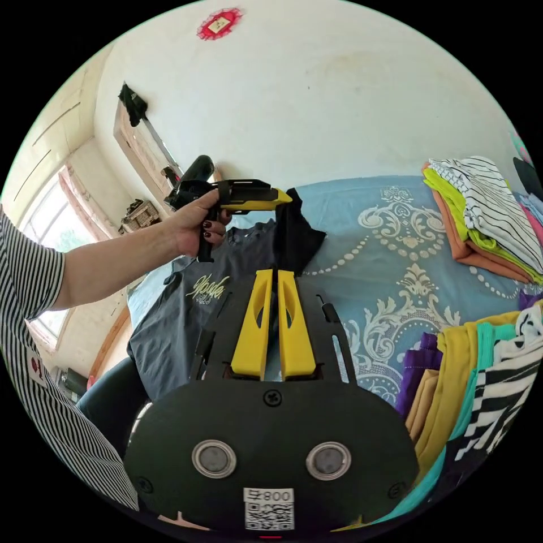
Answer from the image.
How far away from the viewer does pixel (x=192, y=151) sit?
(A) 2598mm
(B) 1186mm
(B)
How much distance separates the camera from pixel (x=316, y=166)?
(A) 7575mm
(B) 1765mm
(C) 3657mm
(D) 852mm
(D)
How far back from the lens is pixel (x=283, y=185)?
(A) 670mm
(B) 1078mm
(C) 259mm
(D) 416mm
(B)
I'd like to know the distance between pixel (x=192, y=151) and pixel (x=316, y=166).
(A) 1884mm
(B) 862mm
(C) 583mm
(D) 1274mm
(D)
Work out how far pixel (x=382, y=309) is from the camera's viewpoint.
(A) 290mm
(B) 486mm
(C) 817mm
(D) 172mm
(A)
